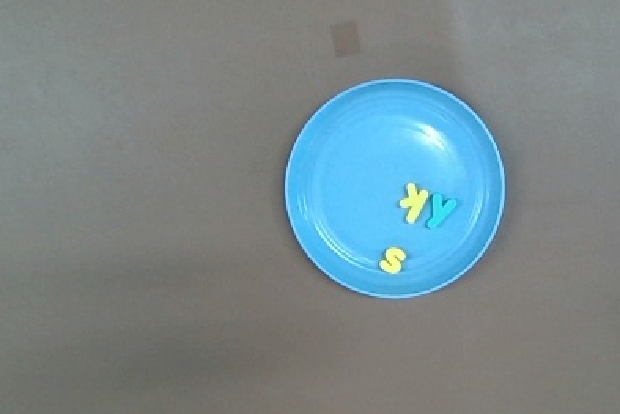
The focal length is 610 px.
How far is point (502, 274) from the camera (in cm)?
58.0
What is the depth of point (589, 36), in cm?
55.5
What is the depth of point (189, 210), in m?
0.579
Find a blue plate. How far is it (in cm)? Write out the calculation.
Pixel: (387, 136)
Edge pixels: (285, 188), (504, 188)
Size in the image = 504 - 285 = 219 px
Actual size ≈ 19.7 cm
Depth = focal length · actual size / size in the image = 610 · 19.7 / 219 = 54.9 cm
